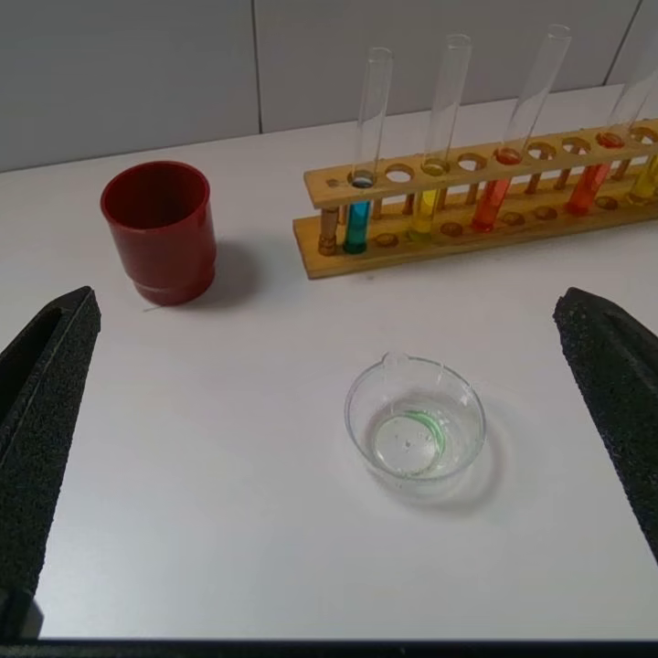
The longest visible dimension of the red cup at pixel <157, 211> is 11 centimeters.
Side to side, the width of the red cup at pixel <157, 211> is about 7 centimeters.
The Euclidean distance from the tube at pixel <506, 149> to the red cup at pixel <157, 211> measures 28 centimeters.
